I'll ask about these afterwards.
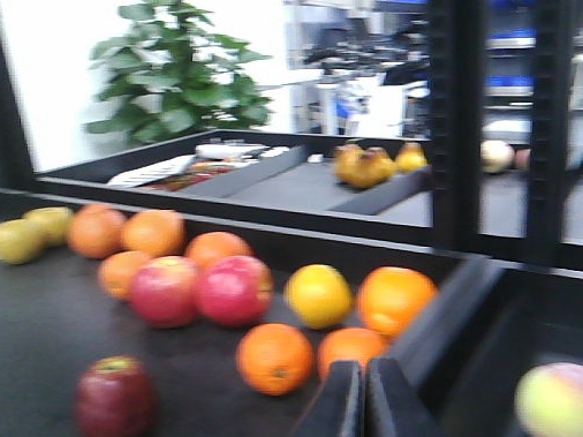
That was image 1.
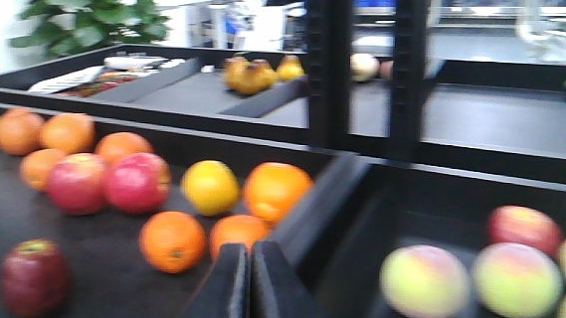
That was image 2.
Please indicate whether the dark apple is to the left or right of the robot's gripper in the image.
Left.
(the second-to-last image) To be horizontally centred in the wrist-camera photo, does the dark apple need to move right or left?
Right.
